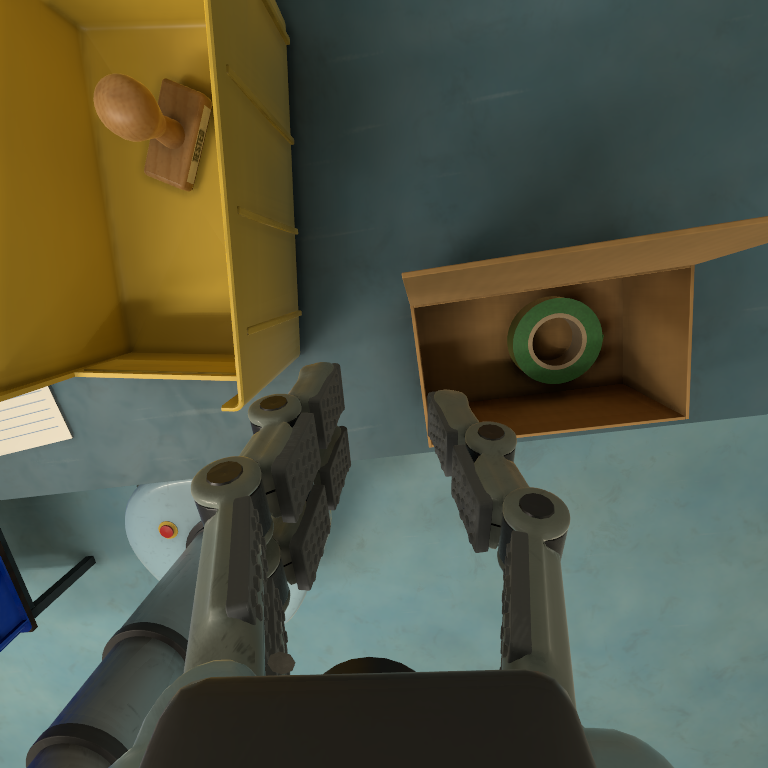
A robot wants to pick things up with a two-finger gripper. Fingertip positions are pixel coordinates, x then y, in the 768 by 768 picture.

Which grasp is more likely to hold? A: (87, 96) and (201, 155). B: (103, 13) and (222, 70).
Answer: A

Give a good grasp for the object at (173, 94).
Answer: [[88, 96], [205, 141]]

